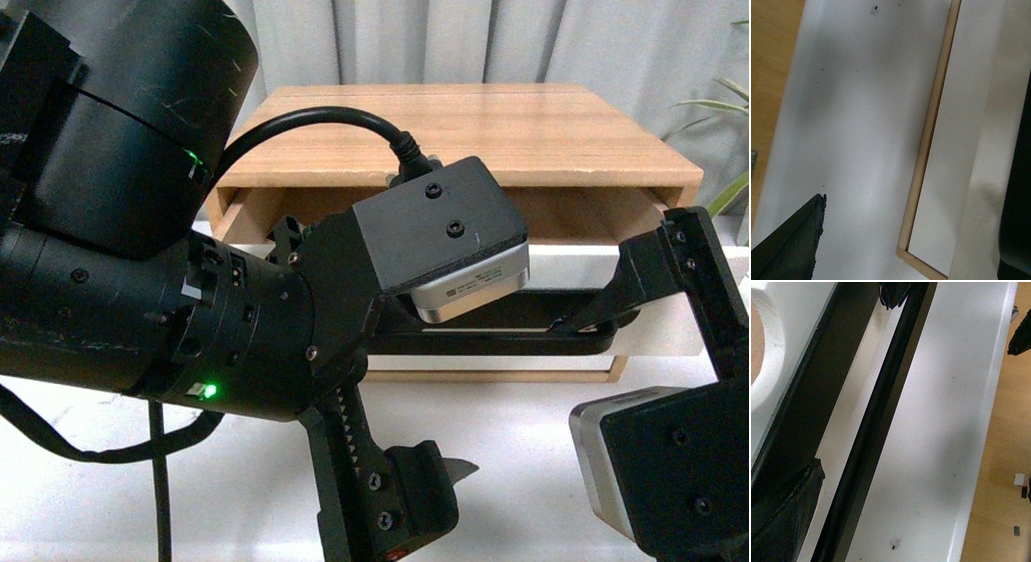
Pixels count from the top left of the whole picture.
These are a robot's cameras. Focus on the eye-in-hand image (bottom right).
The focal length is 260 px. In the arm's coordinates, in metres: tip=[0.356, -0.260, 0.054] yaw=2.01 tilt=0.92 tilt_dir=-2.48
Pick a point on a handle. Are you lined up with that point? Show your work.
Handle: pixel (876, 420)
Spot straight below the gripper: (950, 490)
Gap right in the image: about -0.016 m
Gap up in the image: about 0.016 m
Image right, in the arm's axes = (cos(yaw), sin(yaw)) = (cos(2.01), sin(2.01)) = (-0.425, 0.905)
Image up, in the arm's axes = (-sin(yaw), cos(yaw)) = (-0.905, -0.425)
Move = gap right * image right + gap up * image up = -0.016 * (-0.425, 0.905) + 0.016 * (-0.905, -0.425) = (-0.008, -0.021) m
Target = tip + move = (0.356, -0.260) + (-0.008, -0.021) = (0.348, -0.281) m
Length of the move = sqrt((-0.008)^2 + (-0.021)^2) = 0.022 m
Lined up (within 0.02 m)? 0.022 >= 0.02, so no
